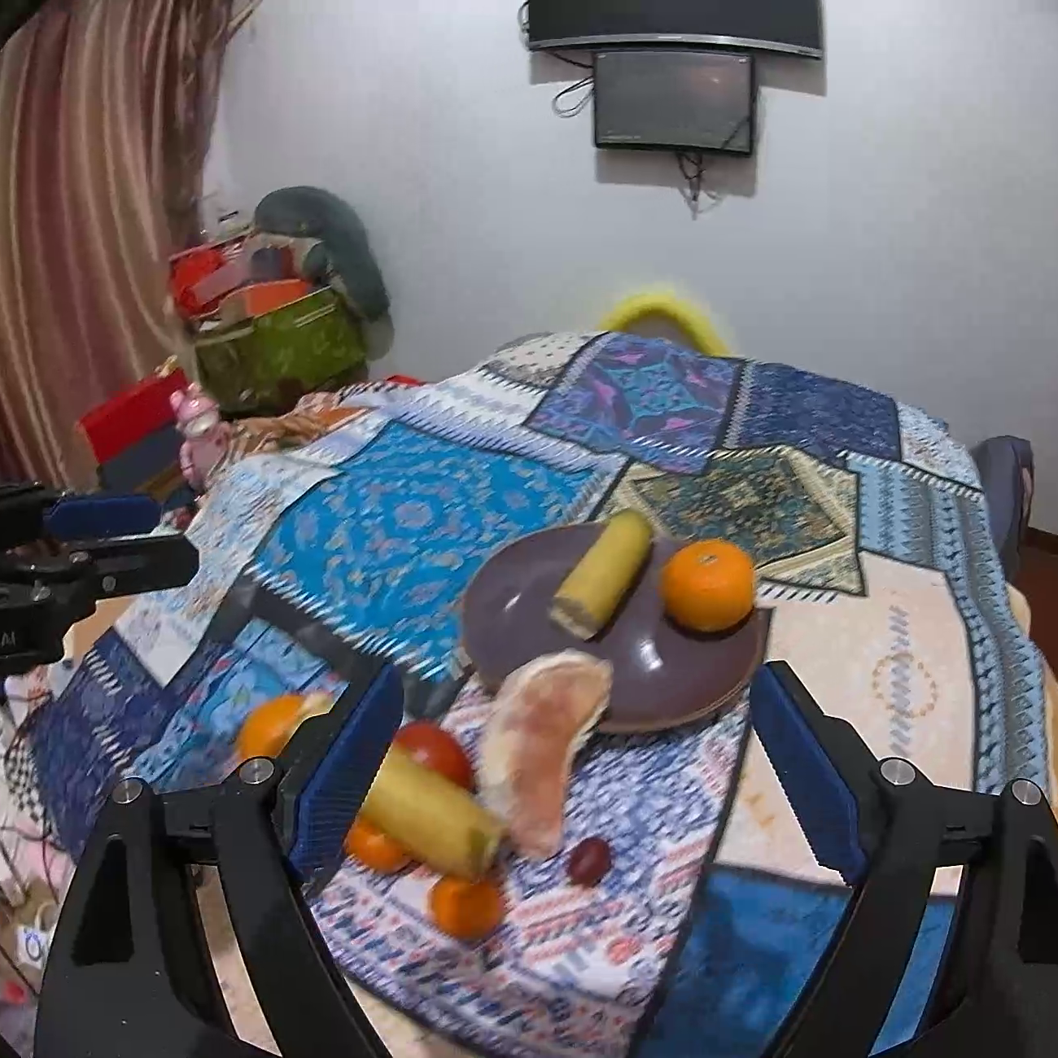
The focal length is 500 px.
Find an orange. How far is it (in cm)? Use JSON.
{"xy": [708, 582], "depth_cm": 30.2}
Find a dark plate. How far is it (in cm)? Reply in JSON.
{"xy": [671, 677], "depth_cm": 29.0}
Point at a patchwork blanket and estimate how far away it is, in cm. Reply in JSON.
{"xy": [853, 501], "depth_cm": 43.7}
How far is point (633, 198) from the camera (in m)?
1.080
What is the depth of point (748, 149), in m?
0.852
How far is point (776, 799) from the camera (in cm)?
23.0
